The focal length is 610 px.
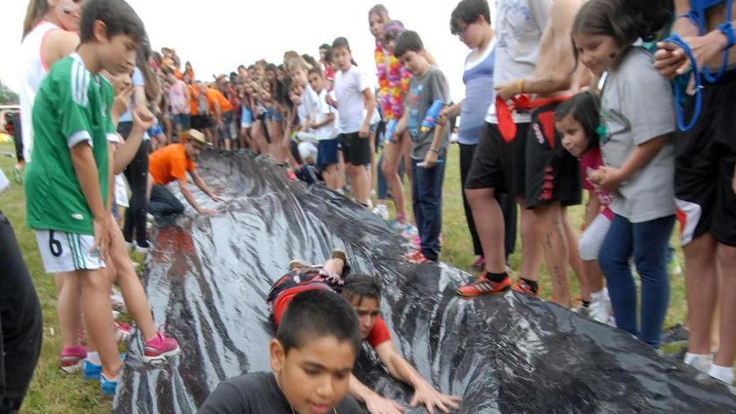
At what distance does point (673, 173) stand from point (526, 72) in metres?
1.03

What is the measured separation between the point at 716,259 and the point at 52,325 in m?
3.20

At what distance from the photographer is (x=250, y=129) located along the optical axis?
36.2 feet

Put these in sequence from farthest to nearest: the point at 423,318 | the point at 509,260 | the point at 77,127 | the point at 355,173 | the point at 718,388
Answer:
the point at 355,173, the point at 509,260, the point at 423,318, the point at 77,127, the point at 718,388

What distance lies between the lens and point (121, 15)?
2214 millimetres

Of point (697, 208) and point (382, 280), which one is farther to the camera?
point (382, 280)

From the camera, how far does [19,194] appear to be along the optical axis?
7.72 meters

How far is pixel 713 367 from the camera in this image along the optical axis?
2.14 m

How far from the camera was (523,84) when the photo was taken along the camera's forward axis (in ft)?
9.34

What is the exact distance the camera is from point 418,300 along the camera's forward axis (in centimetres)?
296

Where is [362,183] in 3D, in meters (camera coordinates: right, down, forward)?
(-0.05, -0.22, 5.65)

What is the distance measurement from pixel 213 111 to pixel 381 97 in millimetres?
7017

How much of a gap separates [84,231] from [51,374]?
2.70ft

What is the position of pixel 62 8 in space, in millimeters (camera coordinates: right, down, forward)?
(-1266, -822, 2512)

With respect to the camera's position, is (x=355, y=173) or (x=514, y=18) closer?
(x=514, y=18)

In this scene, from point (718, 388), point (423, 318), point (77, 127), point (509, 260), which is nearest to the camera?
point (718, 388)

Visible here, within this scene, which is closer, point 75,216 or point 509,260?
point 75,216

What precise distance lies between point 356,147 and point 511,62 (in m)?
2.68

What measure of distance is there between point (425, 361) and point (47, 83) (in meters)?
1.78

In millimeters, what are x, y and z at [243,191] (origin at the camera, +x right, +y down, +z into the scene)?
(-1248, -154, 6085)

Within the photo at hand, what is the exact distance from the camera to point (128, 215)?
15.0 feet

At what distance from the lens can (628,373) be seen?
192cm

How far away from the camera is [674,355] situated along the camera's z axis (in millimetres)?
2485
